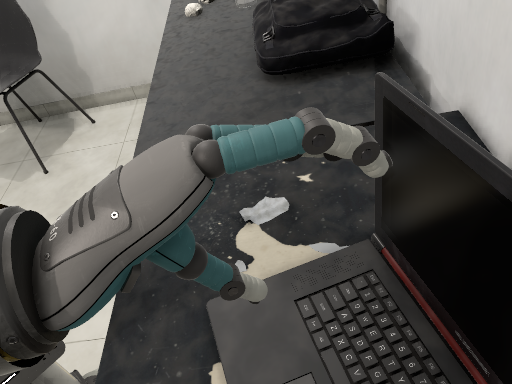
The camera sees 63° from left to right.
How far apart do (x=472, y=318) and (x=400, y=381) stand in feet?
0.339

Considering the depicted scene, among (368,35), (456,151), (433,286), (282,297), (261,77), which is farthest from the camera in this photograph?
(261,77)

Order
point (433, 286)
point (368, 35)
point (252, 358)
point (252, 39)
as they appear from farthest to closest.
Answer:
point (252, 39) > point (368, 35) > point (252, 358) > point (433, 286)

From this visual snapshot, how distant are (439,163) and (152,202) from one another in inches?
11.06

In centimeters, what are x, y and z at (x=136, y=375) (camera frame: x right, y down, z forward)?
(-14.8, 22.7, 51.1)

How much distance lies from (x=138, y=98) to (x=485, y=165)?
260.7 centimetres

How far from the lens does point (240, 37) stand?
1200 mm

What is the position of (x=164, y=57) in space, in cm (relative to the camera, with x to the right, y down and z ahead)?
(-26.5, -38.9, 119.7)

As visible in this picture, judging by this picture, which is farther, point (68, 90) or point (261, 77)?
point (68, 90)

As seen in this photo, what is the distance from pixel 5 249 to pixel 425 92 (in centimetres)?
96.1

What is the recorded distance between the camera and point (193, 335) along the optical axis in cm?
53.7

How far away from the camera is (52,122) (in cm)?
265.1

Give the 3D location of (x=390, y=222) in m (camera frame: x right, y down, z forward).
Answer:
(0.162, 0.037, 0.500)

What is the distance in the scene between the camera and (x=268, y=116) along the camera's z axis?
87.4 cm

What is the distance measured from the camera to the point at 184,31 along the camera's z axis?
1.316 m

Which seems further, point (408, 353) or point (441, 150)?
point (408, 353)

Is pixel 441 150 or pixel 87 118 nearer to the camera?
pixel 441 150

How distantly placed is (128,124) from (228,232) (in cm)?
199.0

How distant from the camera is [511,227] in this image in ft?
0.956

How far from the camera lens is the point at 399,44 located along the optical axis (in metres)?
1.073

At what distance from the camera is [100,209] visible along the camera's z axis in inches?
5.95

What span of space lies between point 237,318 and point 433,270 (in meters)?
0.239

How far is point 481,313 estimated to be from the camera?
1.220 ft
